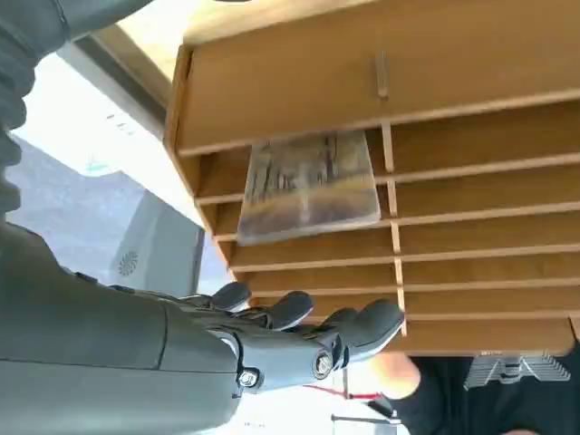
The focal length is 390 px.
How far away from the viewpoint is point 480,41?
151 mm

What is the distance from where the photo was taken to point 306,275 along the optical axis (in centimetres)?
24.3

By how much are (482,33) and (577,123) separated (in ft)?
0.170

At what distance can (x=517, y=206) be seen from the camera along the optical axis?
171 millimetres

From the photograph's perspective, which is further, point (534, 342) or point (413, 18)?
point (534, 342)

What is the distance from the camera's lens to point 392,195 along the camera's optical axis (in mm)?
179

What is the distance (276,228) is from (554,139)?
0.115 metres

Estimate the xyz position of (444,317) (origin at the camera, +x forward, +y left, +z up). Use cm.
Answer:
(23.6, -9.2, -6.0)

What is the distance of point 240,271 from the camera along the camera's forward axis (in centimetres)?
23.7

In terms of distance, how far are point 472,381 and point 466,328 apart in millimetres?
692

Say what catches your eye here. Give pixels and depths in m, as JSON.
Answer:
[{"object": "organizer", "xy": [439, 91], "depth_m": 0.147}, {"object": "card", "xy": [309, 187], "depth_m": 0.155}]

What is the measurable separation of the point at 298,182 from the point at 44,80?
0.147 metres

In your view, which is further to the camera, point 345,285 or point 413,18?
point 345,285

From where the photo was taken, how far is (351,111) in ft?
0.512

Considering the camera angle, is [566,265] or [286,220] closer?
[286,220]

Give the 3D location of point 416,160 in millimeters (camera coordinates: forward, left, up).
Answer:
(169, -54, 24)

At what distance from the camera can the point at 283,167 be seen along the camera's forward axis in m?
0.169

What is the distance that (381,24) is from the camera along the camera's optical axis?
0.171m
